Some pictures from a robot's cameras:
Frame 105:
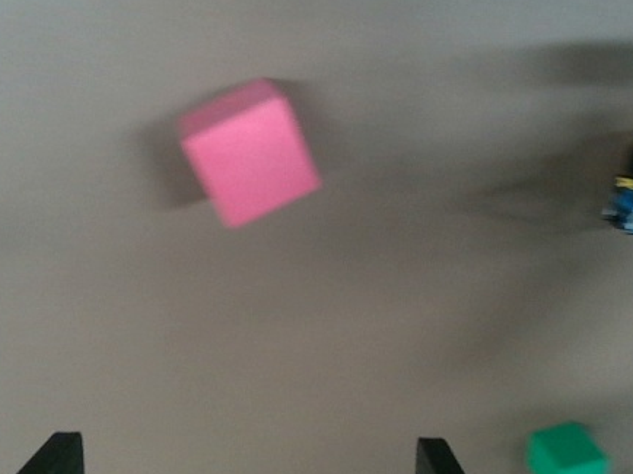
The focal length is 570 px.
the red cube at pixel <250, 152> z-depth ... 31.8 centimeters
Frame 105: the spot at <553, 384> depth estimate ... 54.6 centimeters
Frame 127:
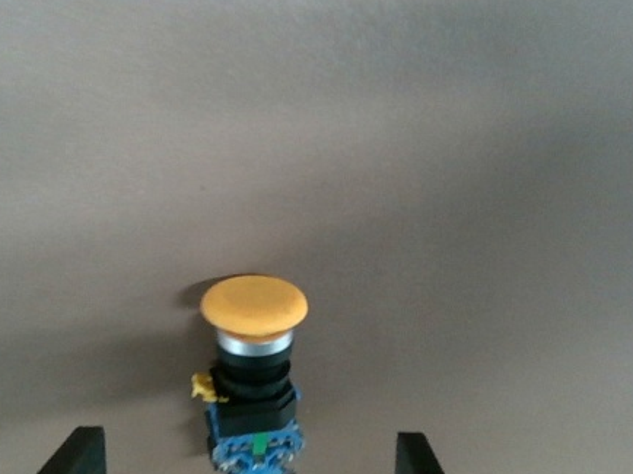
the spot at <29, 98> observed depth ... 18.1 centimeters
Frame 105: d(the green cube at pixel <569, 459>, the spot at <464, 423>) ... 10.6 centimeters
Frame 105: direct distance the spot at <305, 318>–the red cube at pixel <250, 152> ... 17.0 centimeters
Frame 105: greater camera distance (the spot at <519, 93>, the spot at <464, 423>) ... the spot at <464, 423>
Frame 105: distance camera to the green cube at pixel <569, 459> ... 54.1 centimeters
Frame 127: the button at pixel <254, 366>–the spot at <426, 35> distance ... 13.9 centimeters
